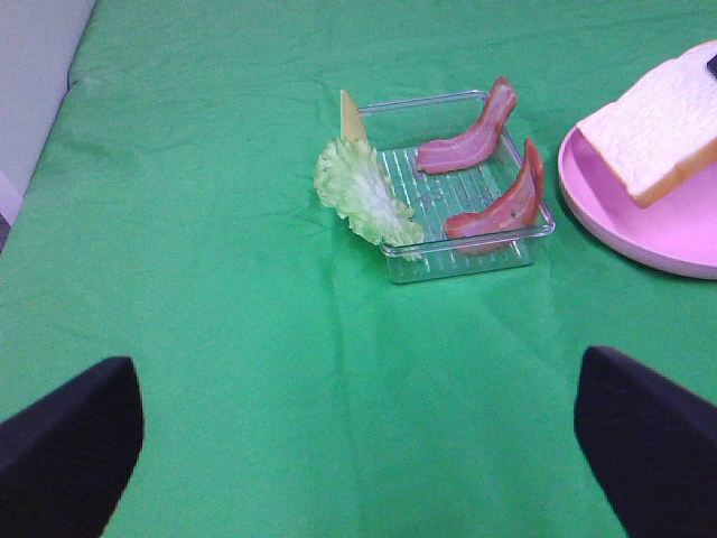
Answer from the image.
Is the lettuce on the gripper's line, within 2 cm?
Options: No | Yes
-> No
Fingertips to the plate located at (668, 235): how far?
Options: 92.5 cm | 42.9 cm
-> 42.9 cm
